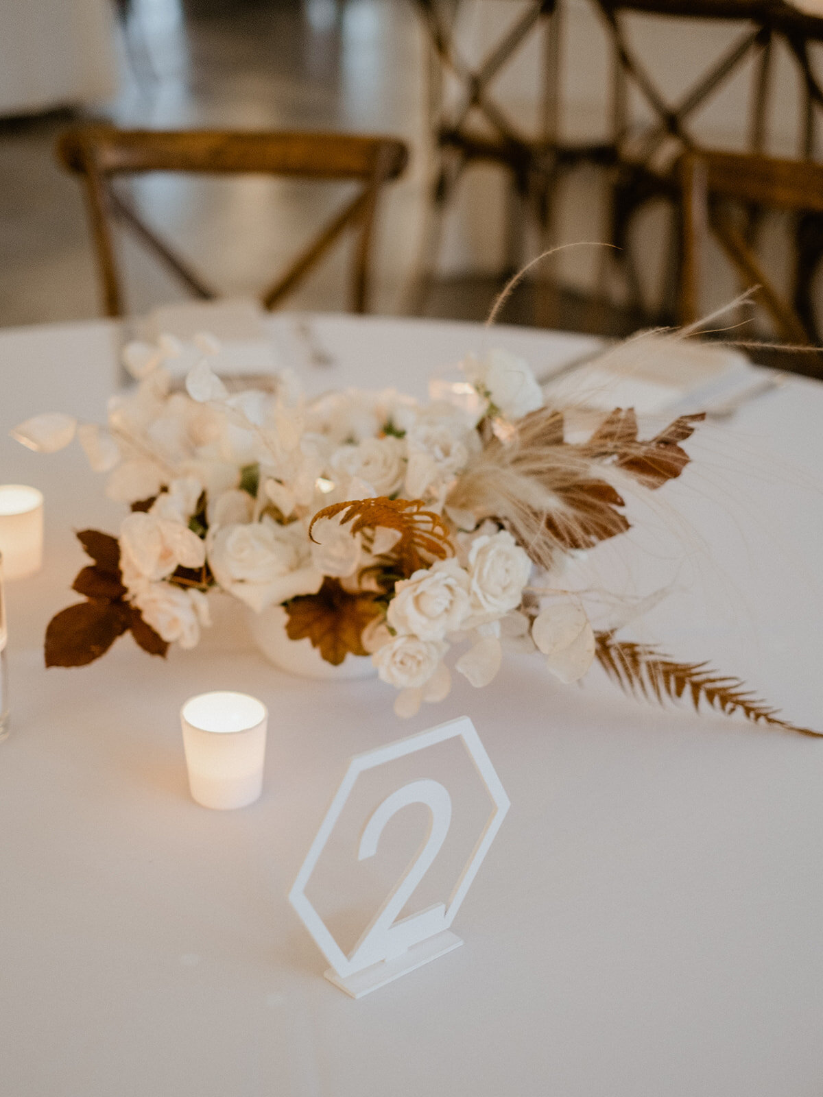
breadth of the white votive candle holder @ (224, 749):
4.7 centimetres
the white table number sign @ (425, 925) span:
16.2 centimetres
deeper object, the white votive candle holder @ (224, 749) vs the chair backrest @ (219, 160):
the chair backrest
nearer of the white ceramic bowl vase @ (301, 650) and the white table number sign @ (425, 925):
the white table number sign
